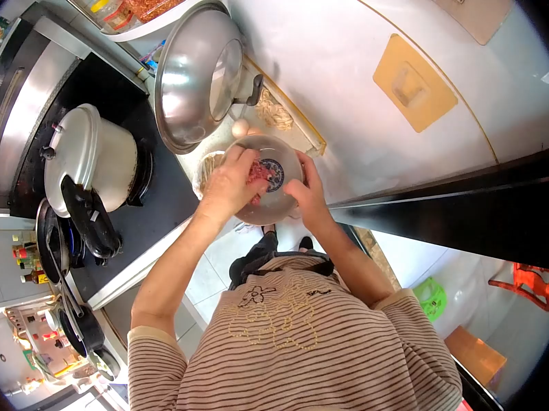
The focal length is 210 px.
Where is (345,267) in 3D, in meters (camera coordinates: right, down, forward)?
(0.117, 0.101, 0.324)

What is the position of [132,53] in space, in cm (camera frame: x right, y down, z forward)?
(-43.1, -47.2, 41.2)

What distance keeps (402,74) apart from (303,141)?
373mm

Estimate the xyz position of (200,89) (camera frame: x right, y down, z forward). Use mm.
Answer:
(-113, -181, 279)

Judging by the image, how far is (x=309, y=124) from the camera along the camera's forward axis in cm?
45.0

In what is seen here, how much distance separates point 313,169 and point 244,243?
1010 millimetres

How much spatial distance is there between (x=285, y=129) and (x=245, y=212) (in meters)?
0.24

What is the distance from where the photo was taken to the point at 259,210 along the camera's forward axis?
390mm

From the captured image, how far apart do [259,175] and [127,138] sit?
0.34m

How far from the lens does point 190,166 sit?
1.712ft

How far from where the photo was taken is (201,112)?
33.2 centimetres

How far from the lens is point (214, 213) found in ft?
0.94

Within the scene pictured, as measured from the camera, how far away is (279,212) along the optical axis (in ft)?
1.30

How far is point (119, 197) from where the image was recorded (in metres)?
0.40

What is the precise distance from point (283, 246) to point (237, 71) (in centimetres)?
103.7

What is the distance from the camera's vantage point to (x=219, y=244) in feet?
4.29

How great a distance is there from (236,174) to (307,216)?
4.85 inches

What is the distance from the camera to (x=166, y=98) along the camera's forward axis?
0.835 ft
